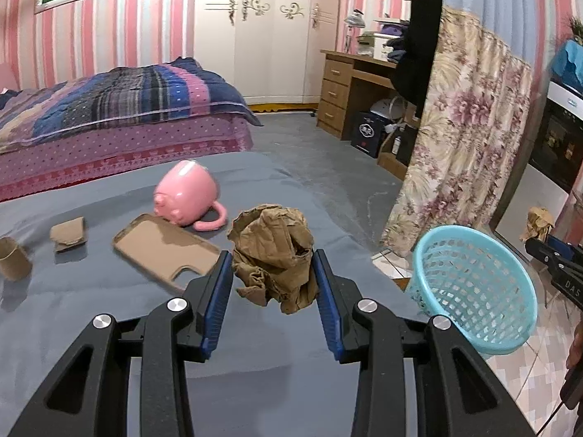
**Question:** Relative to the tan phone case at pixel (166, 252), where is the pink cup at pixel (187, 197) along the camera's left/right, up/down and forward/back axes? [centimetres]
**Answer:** 2.2 right, 6.9 up, 2.2 forward

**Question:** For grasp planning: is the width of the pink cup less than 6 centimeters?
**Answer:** No.

